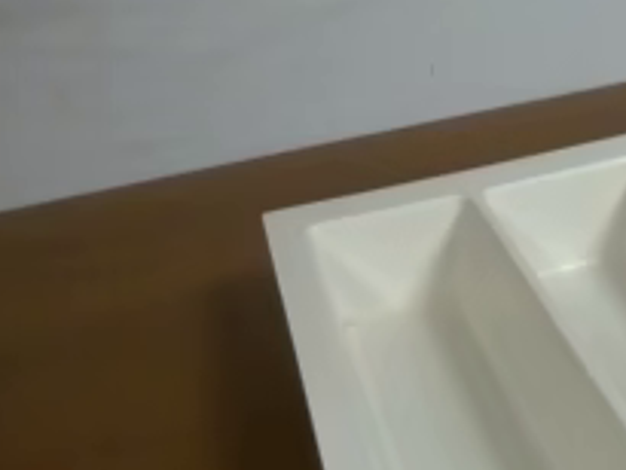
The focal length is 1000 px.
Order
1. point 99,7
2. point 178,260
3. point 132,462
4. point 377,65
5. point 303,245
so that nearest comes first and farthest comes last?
point 132,462, point 303,245, point 178,260, point 99,7, point 377,65

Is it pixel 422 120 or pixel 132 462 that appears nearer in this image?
pixel 132 462

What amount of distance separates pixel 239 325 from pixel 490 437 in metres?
0.142

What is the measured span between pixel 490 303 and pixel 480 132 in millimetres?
214

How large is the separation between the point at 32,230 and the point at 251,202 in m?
0.130

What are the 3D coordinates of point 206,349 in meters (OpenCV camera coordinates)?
(-0.048, 0.052, 0.449)

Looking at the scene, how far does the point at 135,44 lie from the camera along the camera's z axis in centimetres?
58.8

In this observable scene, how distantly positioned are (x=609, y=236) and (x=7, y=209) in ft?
1.191

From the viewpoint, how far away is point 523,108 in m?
0.627

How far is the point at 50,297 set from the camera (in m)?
0.512

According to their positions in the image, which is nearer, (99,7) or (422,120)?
(99,7)

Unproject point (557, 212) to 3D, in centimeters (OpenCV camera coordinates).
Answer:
(11.0, -1.0, 44.3)

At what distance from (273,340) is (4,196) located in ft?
0.812

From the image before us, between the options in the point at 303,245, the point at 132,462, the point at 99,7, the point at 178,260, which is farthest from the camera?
the point at 99,7

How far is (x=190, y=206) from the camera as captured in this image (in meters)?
0.580

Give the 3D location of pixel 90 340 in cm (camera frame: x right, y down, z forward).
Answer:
(-10.5, 5.0, 47.1)

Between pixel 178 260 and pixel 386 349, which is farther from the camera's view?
pixel 178 260

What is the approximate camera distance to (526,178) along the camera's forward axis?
1.442ft

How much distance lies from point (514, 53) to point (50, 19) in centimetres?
27.9

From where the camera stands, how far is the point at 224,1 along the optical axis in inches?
23.06

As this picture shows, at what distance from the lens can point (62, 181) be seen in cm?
61.4

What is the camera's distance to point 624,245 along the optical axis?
0.445 metres

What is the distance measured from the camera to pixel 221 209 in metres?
0.570
